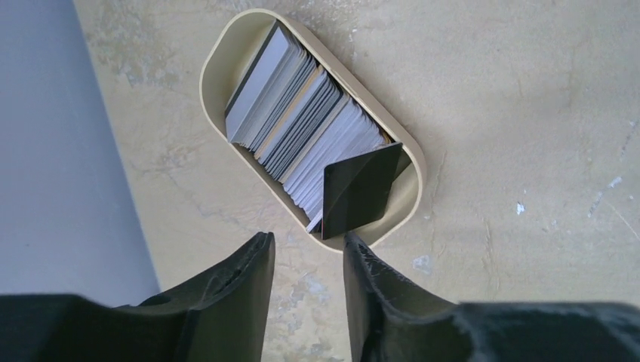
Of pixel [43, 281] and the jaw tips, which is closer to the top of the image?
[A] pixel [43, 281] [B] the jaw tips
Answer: B
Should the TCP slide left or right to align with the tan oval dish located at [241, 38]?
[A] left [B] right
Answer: A
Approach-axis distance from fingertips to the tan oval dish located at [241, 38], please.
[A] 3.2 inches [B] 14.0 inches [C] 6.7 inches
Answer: C
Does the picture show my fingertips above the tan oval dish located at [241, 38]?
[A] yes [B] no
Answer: B
